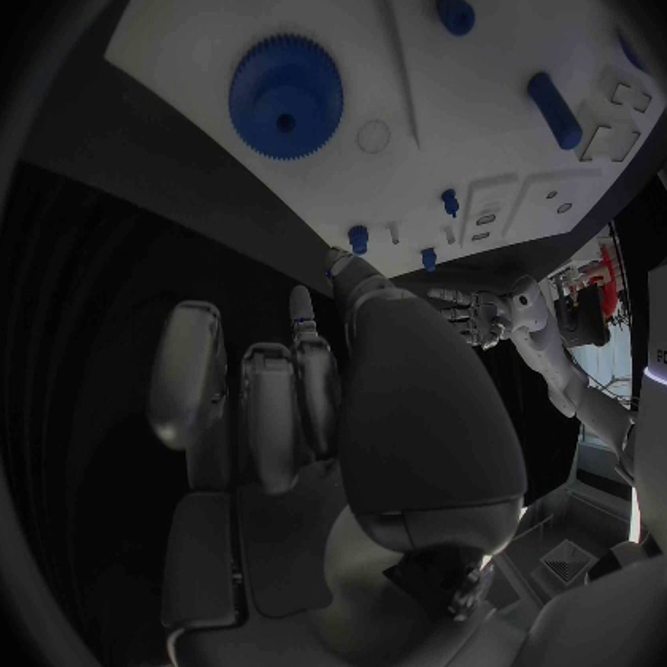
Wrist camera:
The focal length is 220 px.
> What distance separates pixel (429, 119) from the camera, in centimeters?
9
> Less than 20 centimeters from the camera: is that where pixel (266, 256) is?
no
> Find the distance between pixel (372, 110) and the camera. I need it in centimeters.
10
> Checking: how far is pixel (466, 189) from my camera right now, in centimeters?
17
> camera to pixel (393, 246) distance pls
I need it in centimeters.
26
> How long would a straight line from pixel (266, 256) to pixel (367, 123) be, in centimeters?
19
